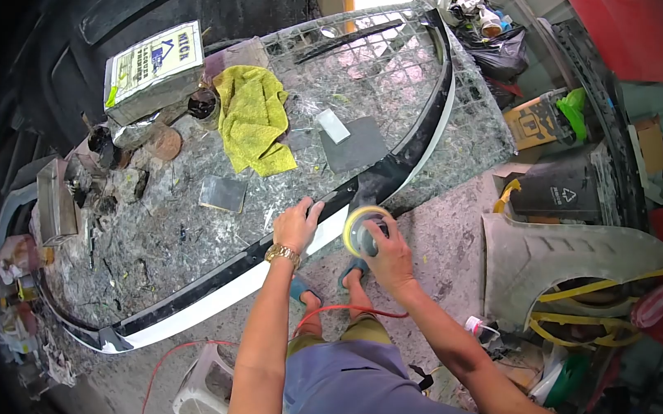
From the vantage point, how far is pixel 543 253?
106.6 cm

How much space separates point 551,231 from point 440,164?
1.126m

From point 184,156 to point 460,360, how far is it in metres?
0.741

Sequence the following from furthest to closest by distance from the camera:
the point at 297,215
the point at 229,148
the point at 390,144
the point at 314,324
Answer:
the point at 314,324 > the point at 390,144 > the point at 229,148 > the point at 297,215

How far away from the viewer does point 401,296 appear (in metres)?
0.433

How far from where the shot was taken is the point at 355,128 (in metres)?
0.586

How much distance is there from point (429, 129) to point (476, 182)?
1.241 meters

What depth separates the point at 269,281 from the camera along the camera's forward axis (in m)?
0.394

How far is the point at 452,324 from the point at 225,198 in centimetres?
53.7

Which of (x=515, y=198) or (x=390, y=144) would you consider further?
(x=515, y=198)

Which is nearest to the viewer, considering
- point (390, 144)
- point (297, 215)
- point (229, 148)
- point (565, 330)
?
point (297, 215)

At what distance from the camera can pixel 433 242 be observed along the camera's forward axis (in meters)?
1.465

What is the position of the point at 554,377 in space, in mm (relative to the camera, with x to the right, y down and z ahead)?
(1461, 1163, 881)

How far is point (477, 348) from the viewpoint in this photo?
1.058 feet

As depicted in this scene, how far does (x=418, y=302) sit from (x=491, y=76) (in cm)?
161.8

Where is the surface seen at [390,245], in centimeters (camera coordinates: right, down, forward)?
(10.8, 7.0, 45.0)

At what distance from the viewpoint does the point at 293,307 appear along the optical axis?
1309 mm

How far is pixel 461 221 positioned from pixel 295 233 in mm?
1396

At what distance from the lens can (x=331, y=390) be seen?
33.6cm

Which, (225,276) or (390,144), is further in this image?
(390,144)

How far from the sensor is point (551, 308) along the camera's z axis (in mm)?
1194

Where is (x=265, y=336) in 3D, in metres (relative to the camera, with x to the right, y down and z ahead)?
(-0.095, 0.173, 0.304)

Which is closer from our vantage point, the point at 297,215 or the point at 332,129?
the point at 297,215
